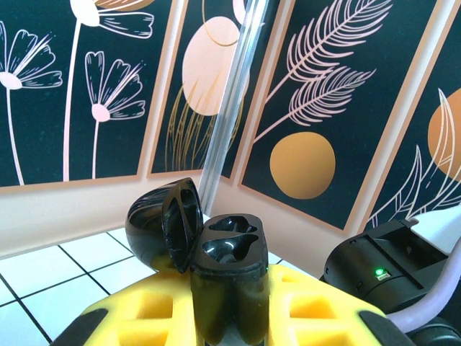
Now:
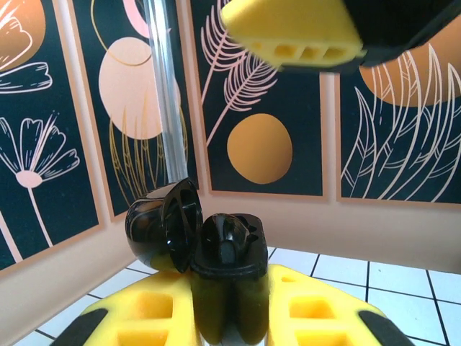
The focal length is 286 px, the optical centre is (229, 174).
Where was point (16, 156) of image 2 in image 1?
[98, 89]
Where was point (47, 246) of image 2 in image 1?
[90, 177]
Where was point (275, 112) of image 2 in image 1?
[331, 137]
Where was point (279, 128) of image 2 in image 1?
[329, 153]
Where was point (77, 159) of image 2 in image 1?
[142, 111]
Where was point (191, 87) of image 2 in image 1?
[261, 84]
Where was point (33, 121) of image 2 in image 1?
[123, 63]
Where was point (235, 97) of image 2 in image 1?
[299, 110]
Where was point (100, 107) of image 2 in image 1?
[179, 71]
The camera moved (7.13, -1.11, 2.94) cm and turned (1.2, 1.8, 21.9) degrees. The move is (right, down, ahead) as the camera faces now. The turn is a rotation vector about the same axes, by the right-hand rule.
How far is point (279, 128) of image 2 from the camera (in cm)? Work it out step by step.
In image 1: (329, 153)
Lens distortion: small
Corrected for the turn = (329, 153) rotated by (-1.2, -1.8, -21.9) degrees = (305, 125)
Parallax in x = 305 - 279 = 26 px
Pixels from centre = 305 - 229 = 76 px
Depth = (focal length * move right - pixels from centre * move ahead) / parallax = (286 * 7.13 - 76 * 2.94) / 26 = (2039.18 - 223.44) / 26 = 1815.74 / 26 = 69.8 cm
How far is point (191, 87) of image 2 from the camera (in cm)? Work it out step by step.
In image 1: (261, 84)
Lens distortion: small
Corrected for the turn = (261, 84) rotated by (-1.2, -1.8, -21.9) degrees = (218, 87)
Parallax in x = 218 - 191 = 27 px
Pixels from centre = 218 - 229 = -11 px
Depth = (focal length * move right - pixels from centre * move ahead) / parallax = (286 * 7.13 - (-11) * 2.94) / 27 = (2039.18 - (-32.34)) / 27 = 2071.52 / 27 = 76.7 cm
